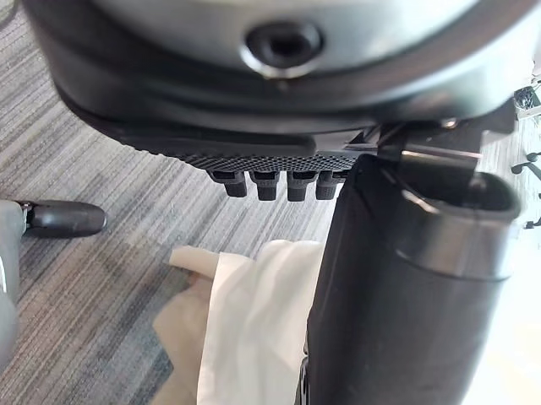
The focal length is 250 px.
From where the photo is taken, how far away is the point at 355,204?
0.200 ft

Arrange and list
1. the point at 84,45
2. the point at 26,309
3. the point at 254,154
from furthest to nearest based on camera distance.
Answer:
the point at 26,309
the point at 254,154
the point at 84,45

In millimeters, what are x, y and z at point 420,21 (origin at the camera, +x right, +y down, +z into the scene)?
(23, -32, 40)

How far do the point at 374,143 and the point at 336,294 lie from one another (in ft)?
0.129

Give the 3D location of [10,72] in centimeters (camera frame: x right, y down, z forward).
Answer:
(-52.7, -28.3, 47.0)

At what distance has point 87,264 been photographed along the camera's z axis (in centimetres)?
49.9

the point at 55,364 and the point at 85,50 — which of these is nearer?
the point at 85,50

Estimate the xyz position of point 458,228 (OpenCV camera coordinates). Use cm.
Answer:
(3.2, 0.2, 4.6)

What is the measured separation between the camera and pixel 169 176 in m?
0.589

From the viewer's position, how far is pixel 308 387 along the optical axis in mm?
71

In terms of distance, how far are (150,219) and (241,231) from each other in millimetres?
215

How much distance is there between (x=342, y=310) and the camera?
61 millimetres

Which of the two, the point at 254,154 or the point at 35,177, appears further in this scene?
the point at 35,177

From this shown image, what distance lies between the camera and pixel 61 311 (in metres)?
0.473

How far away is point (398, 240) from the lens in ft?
0.165

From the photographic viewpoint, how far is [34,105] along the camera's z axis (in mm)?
485

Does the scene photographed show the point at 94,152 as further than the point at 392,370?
Yes

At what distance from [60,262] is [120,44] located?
599 mm

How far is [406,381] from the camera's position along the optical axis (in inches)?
2.12

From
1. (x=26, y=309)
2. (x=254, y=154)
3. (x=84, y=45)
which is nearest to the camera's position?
(x=84, y=45)

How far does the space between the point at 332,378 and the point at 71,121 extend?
0.673 meters

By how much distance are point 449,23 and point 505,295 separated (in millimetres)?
52

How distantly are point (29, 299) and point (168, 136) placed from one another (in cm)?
60.6
